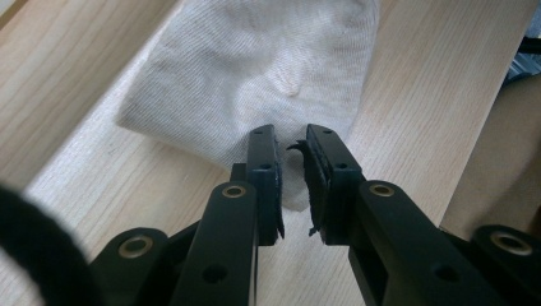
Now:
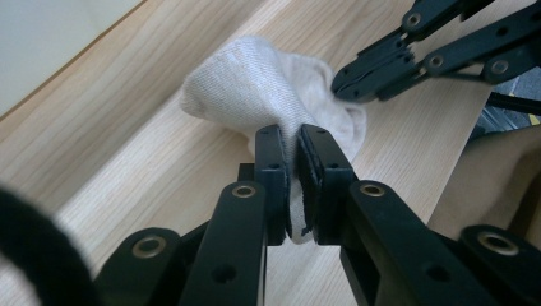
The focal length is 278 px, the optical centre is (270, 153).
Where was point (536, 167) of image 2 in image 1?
out of view
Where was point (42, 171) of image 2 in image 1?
out of view
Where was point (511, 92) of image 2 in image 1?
[539, 34]
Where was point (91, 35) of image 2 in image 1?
out of view
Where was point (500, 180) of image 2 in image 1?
[536, 138]
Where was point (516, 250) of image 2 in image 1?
on the gripper
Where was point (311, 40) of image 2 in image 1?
out of view
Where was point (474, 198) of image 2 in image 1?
[502, 162]
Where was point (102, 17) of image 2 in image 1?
out of view
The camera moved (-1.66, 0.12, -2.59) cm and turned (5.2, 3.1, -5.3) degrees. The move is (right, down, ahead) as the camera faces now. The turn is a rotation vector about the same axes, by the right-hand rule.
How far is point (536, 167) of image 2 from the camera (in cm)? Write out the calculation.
Same point in image 1: out of view, so can't triangulate
Depth ≈ 20.3 cm
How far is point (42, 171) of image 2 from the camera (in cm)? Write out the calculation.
Same point in image 1: out of view, so can't triangulate
Depth ≈ 12.2 cm
